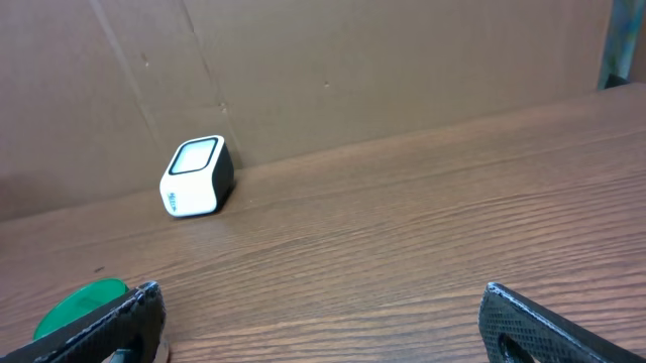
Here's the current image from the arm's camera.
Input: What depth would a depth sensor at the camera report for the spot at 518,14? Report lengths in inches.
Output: approx. 20.5 inches
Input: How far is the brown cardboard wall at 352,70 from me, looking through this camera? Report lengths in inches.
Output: approx. 22.2 inches
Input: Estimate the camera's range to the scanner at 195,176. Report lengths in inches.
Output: approx. 19.3 inches
